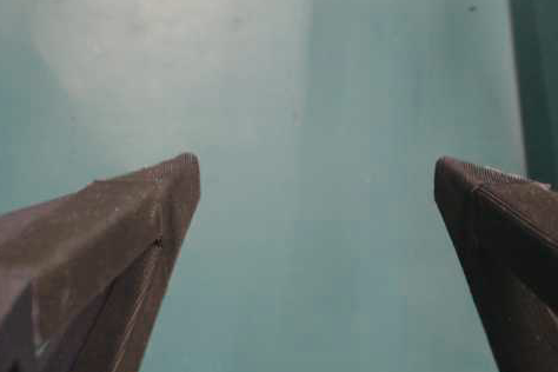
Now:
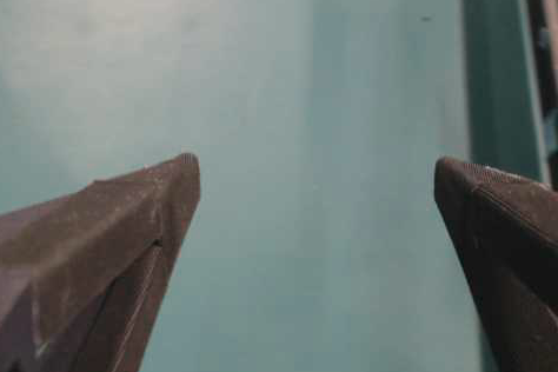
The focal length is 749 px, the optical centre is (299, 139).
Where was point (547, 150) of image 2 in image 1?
out of view
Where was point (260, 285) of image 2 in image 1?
[318, 278]
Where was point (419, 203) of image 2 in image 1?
hidden
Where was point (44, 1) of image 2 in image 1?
[94, 6]
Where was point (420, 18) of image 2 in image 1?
[466, 7]
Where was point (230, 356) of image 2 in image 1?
[291, 348]
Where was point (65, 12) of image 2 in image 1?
[115, 15]
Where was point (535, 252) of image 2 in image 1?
on the gripper
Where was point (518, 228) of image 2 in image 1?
on the gripper
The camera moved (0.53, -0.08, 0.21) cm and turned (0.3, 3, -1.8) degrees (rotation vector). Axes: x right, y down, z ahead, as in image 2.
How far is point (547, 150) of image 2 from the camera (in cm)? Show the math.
Same point in image 1: out of view, so can't triangulate
Depth: about 31.2 cm
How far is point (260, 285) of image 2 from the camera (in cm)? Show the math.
Same point in image 1: (318, 278)
Lens distortion: small
Without the rotation = (318, 278) rotated by (-0.3, -3, 1.8) degrees = (274, 282)
Parallax in x = 274 - 260 = 14 px
Pixels from centre = 274 - 299 = -25 px
Depth = (focal length * move right - pixels from centre * move ahead) / parallax = (749 * 0.53 - (-25) * 0.21) / 14 = (396.97 - (-5.25)) / 14 = 402.22 / 14 = 28.7 cm
